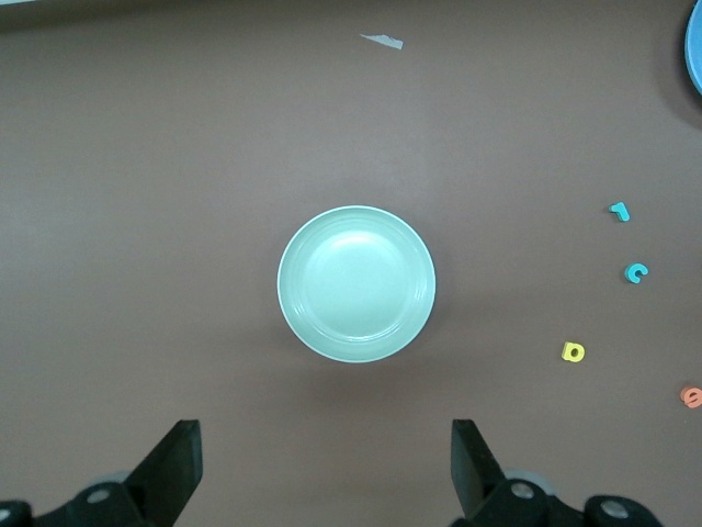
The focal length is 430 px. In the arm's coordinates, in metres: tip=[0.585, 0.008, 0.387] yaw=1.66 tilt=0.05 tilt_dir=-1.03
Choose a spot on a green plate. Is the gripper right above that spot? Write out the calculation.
Green plate: at (358, 284)
Spot straight below the gripper: (360, 284)
Error right in the picture ≈ -0.002 m
Error up in the picture ≈ -0.002 m
Picture right, in the arm's axes = (cos(yaw), sin(yaw)) = (cos(1.66), sin(1.66)) = (-0.089, 0.996)
Picture up, in the arm's axes = (-sin(yaw), cos(yaw)) = (-0.996, -0.089)
Move = error right · picture right + error up · picture up = -0.002 · (-0.089, 0.996) + (-0.002) · (-0.996, -0.089) = (0.002, -0.002) m
Target = tip + move = (0.585, 0.008) + (0.002, -0.002) = (0.587, 0.006) m
Distance to move = √(0.002² + (-0.002)²) = 0.003 m
Lined up (within 0.02 m)? 0.003 < 0.02, so yes
